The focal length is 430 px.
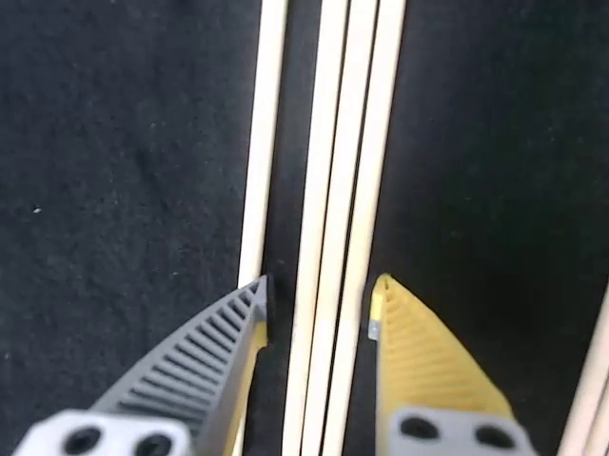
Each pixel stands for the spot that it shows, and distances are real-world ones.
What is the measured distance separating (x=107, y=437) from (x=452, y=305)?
11.5 centimetres

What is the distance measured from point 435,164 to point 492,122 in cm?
2.0

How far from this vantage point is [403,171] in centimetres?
13.8

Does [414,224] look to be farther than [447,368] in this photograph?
Yes

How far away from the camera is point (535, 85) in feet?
0.408

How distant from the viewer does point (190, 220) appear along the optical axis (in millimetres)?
162

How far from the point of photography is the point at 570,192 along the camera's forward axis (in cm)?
13.2

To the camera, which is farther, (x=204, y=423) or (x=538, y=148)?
(x=538, y=148)

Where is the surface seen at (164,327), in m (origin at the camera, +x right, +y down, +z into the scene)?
(-0.053, 0.043, 0.177)

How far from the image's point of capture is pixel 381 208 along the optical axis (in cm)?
14.2

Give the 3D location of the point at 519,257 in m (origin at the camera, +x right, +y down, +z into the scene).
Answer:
(0.072, 0.012, 0.140)

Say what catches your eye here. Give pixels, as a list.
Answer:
- chopsticks (340, 191)

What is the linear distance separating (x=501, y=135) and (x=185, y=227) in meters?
0.112

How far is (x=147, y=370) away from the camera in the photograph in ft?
0.299

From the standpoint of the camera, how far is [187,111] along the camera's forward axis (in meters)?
0.149

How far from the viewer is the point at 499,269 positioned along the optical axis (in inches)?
5.59

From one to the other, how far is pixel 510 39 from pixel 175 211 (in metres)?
0.122
